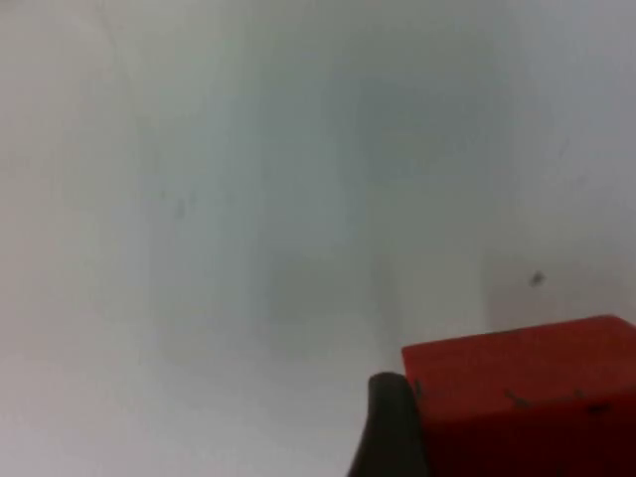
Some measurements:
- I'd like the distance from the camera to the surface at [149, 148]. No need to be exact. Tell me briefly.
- Maybe 20 cm.
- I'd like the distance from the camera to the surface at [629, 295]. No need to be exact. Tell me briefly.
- Maybe 19 cm.
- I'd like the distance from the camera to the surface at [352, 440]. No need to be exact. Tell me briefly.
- Maybe 20 cm.
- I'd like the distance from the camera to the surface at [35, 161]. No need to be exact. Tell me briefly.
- Maybe 21 cm.
